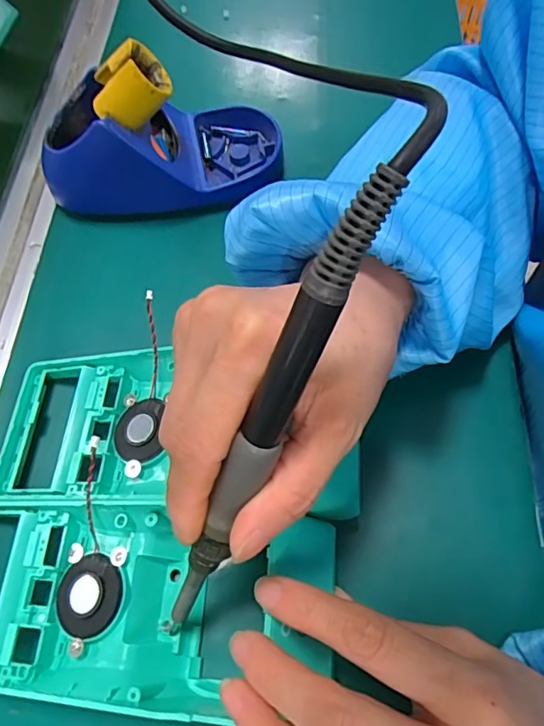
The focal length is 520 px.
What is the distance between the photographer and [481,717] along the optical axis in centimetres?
16.5

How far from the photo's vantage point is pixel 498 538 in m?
0.270

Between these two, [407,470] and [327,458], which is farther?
[407,470]

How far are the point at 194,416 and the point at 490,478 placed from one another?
0.190 m

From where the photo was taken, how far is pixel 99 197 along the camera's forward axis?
346 mm

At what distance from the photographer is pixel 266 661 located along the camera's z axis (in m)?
0.183

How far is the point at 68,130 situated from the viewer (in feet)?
1.171

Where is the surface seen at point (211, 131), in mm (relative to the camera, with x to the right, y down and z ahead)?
(-44, -170, 385)

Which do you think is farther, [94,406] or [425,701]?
[94,406]

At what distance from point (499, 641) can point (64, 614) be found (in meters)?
0.200

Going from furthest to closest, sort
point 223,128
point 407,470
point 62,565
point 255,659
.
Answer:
point 223,128, point 407,470, point 62,565, point 255,659

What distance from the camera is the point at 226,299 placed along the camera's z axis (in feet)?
0.566

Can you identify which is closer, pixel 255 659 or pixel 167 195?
pixel 255 659

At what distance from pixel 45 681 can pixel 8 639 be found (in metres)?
0.026

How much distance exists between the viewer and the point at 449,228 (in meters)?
0.224

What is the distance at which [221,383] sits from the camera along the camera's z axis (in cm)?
16.1

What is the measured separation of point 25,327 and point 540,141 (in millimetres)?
302

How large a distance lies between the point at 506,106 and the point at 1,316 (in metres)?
0.314

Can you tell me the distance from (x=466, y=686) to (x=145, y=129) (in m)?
0.326

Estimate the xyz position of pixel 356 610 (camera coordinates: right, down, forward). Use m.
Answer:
(0.030, 0.087, 0.185)

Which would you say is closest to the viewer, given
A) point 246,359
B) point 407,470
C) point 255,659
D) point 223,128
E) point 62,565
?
point 246,359

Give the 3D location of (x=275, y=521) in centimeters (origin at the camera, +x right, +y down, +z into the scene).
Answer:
(0.1, 5.2, 17.3)

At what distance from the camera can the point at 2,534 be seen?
0.276 metres
